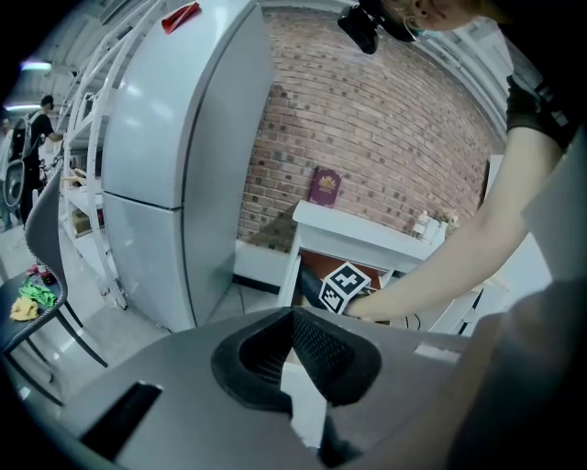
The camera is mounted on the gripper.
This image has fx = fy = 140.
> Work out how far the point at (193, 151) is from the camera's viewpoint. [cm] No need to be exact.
Approximately 31 cm.
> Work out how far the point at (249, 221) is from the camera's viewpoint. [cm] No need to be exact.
Approximately 92 cm.
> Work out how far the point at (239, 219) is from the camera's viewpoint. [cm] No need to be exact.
Approximately 92 cm.
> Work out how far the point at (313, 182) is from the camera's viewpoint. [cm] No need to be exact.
Approximately 79 cm.
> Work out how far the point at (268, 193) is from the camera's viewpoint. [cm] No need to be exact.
Approximately 86 cm.
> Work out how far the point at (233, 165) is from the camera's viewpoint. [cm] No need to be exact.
Approximately 57 cm.
